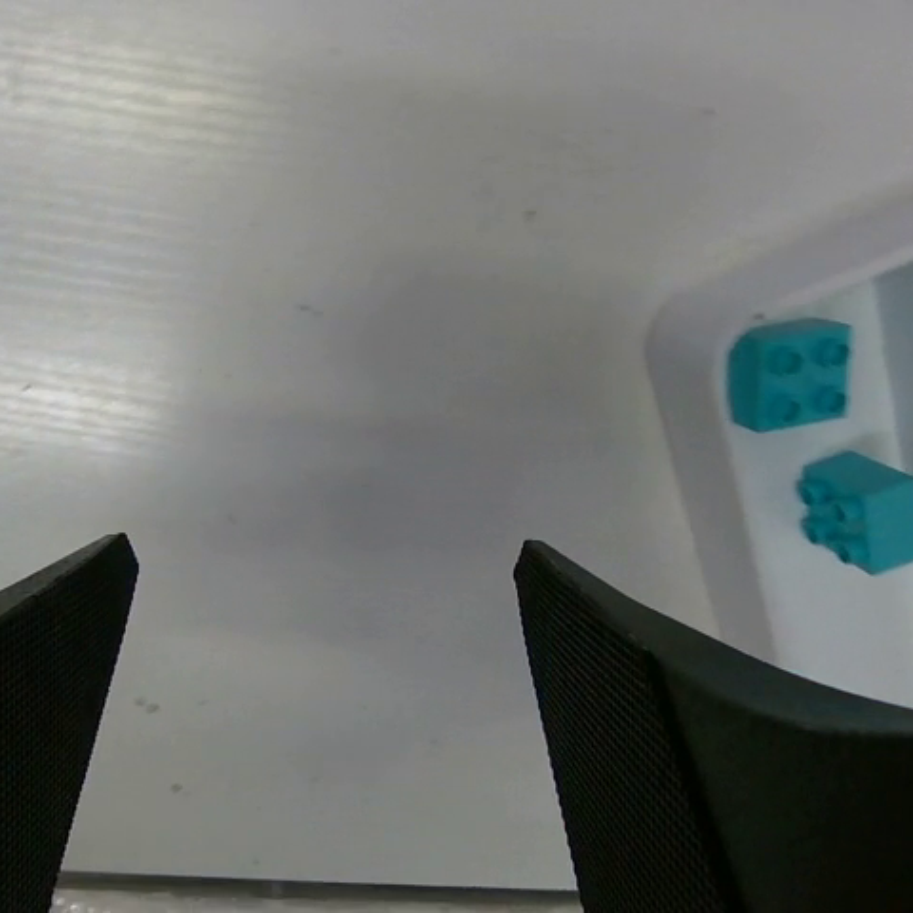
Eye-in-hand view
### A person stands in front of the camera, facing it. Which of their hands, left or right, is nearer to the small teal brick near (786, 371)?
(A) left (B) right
A

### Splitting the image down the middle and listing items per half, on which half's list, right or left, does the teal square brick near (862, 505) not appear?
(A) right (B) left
B

